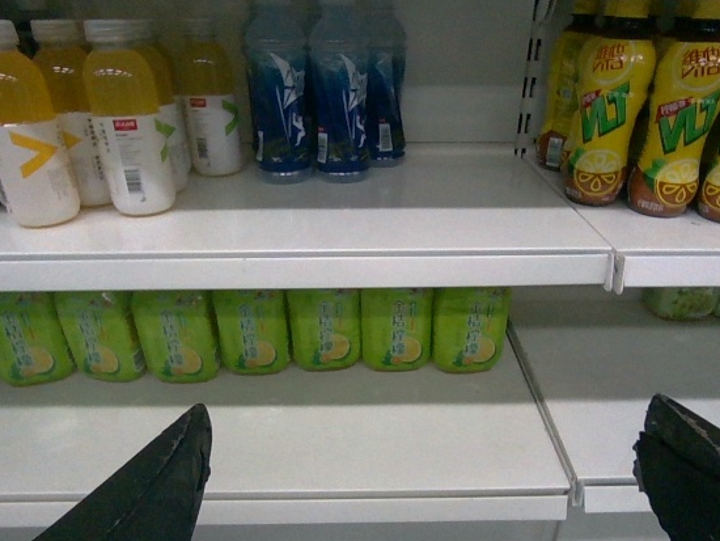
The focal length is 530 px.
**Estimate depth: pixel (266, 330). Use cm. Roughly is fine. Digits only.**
69

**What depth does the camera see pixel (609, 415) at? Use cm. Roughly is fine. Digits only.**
64

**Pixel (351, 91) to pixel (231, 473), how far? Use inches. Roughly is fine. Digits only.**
18

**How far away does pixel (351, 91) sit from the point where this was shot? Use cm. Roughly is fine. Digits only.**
62

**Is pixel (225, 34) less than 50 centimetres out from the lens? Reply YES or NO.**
NO

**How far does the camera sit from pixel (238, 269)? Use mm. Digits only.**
481

